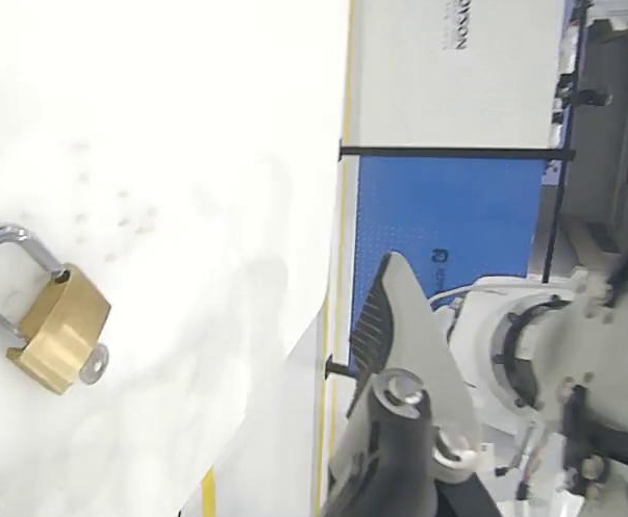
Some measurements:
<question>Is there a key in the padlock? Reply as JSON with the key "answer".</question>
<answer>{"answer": "yes"}</answer>
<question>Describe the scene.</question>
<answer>A brass padlock with a silver shackle and a key in it lies on a white surface at the left. A grey and black gripper finger reaches in from the bottom, near a blue panel and a pale panel with dark edging. White and grey machinery with cables is at the right.</answer>
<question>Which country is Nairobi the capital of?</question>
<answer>Kenya</answer>
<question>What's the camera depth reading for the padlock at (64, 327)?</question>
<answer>0.18 m</answer>
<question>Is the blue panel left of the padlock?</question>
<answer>No, the blue panel is to the right of the padlock.</answer>
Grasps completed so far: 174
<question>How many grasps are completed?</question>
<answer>174 grasps</answer>
